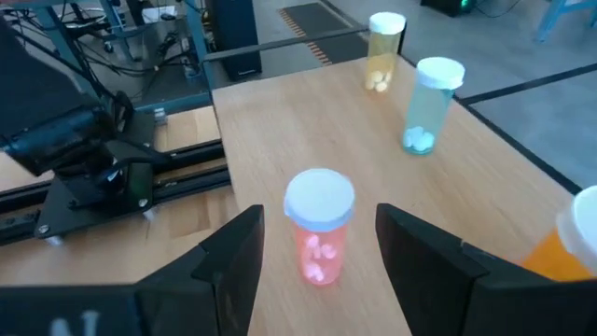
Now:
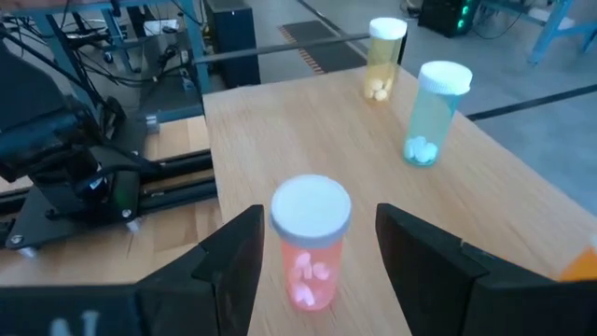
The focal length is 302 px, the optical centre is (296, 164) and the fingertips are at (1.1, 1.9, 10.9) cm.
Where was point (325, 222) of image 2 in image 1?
[331, 209]
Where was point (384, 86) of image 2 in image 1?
[384, 78]
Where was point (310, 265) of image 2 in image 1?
[318, 246]
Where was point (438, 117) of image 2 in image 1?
[434, 109]
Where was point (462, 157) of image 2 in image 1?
[457, 145]
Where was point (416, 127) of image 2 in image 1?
[413, 119]
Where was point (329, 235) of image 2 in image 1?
[335, 220]
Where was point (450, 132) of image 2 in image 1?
[446, 121]
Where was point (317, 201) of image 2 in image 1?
[325, 190]
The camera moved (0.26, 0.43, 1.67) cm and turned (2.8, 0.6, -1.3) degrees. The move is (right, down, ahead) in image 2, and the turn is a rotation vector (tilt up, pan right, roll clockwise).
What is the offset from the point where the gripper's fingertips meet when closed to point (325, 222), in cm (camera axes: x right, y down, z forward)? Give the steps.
Match in image 1: (331, 209)
Lens distortion: small
With the camera's turn undone = (331, 209) rotated by (-2.8, -0.6, 1.3) degrees = (327, 225)
Parallax in y = 225 − 222 = 3 px, too small to triangulate
Depth by eye ≈ 10.0 cm
Right of the camera = (x − centre x) × depth / focal length = (325 − 296) × 10.0 / 302 = 1.0 cm
Down from the camera = (y − centre y) × depth / focal length = (222 − 164) × 10.0 / 302 = 1.9 cm
Offset = (right, down, depth) − fingertips = (1.0, 1.9, 10.0) − (1.1, 1.9, 10.9) = (-0.1, 0.0, -0.9) cm
Is that point where the fingertips would close? yes
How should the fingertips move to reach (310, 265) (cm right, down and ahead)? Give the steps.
Match in image 1: (318, 246)
Lens distortion: small
With the camera's turn undone = (318, 246) rotated by (-2.8, -0.6, 1.3) degrees = (313, 262)
Parallax in x = 313 − 310 = 3 px, too small to triangulate
Depth by eye ≈ 10.9 cm
Right of the camera = (x − centre x) × depth / focal length = (310 − 296) × 10.9 / 302 = 0.5 cm
Down from the camera = (y − centre y) × depth / focal length = (265 − 164) × 10.9 / 302 = 3.6 cm
Offset = (right, down, depth) − fingertips = (0.5, 3.6, 10.9) − (1.1, 1.9, 10.9) = (-0.6, 1.7, 0.0) cm
Is that point where the fingertips would close? maybe
